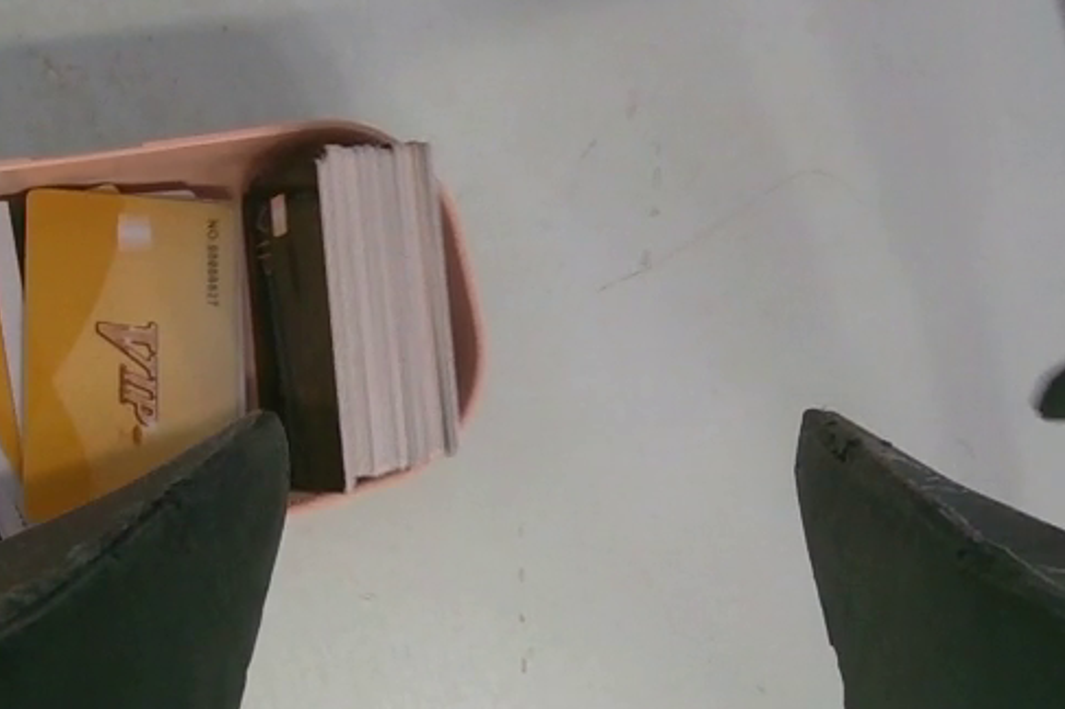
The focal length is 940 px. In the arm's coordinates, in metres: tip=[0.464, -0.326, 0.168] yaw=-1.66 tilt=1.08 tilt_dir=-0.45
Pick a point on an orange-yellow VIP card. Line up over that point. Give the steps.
Orange-yellow VIP card: pixel (130, 257)
Going straight down, the gripper lands at: (312, 421)
Error right in the image ~ -0.038 m
Error up in the image ~ 0.044 m
Image right, in the arm's axes = (cos(yaw), sin(yaw)) = (cos(-1.66), sin(-1.66)) = (-0.089, -0.996)
Image up, in the arm's axes = (-sin(yaw), cos(yaw)) = (0.996, -0.089)
Move = error right * image right + error up * image up = -0.038 * (-0.089, -0.996) + 0.044 * (0.996, -0.089) = (0.047, 0.034) m
Target = tip + move = (0.464, -0.326) + (0.047, 0.034) = (0.511, -0.292) m
Distance to move = sqrt(0.047**2 + 0.034**2) = 0.058 m
Lined up before moving (within 0.02 m)? 0.058 >= 0.02, so no
